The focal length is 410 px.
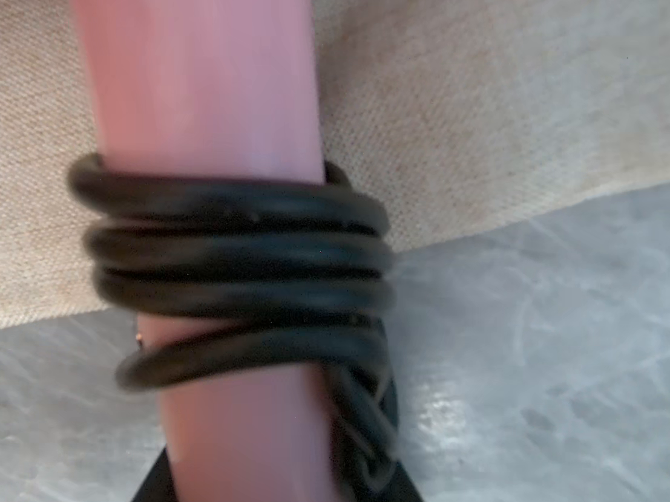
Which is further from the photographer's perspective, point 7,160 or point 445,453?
point 445,453

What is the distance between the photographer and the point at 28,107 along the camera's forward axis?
0.084 metres

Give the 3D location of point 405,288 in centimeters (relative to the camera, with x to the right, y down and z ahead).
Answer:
(1.5, 0.8, 9.9)

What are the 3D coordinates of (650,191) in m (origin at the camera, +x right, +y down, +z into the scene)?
(0.067, -0.013, 0.098)

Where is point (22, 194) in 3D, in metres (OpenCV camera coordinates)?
(-0.076, -0.013, 0.088)

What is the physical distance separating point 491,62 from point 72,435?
0.131 meters

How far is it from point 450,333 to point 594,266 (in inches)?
1.34

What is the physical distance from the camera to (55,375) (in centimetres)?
9.8

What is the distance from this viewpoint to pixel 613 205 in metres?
0.098

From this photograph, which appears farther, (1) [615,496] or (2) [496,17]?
(1) [615,496]

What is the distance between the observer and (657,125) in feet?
0.311

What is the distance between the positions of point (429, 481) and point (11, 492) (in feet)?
0.359

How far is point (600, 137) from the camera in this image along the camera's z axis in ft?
0.311

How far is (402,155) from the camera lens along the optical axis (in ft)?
0.306

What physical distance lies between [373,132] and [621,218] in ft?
0.186

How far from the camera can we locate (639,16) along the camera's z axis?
9.0cm

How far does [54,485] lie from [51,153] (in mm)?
82

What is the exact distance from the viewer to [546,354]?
10.4 cm

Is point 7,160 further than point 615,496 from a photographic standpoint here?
No

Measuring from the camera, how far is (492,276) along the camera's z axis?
100mm

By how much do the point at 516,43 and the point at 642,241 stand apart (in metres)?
0.049
